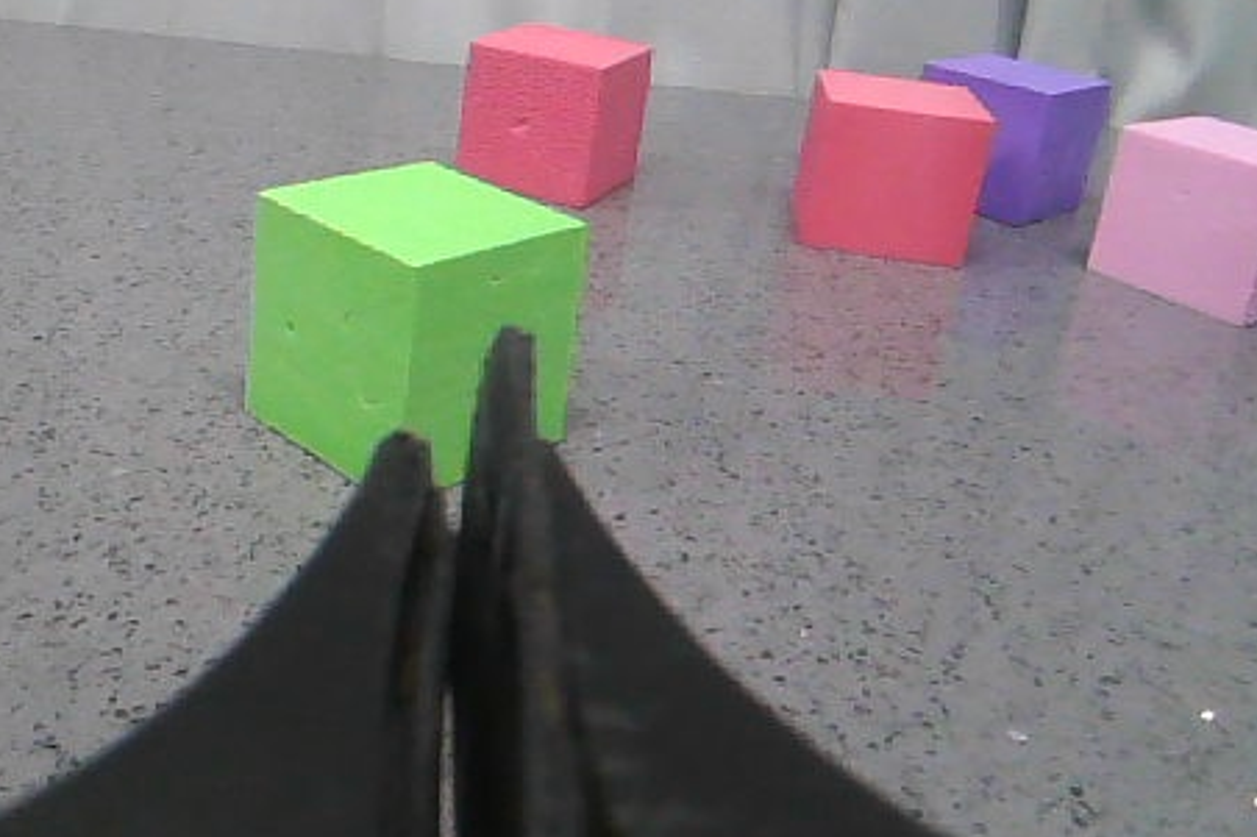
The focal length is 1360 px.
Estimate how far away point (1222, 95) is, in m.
0.803
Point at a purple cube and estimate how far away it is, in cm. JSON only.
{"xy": [1049, 112], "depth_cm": 57.4}
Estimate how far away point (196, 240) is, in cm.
47.4
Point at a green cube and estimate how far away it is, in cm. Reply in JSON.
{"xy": [396, 271], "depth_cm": 30.6}
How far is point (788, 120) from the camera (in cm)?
73.6
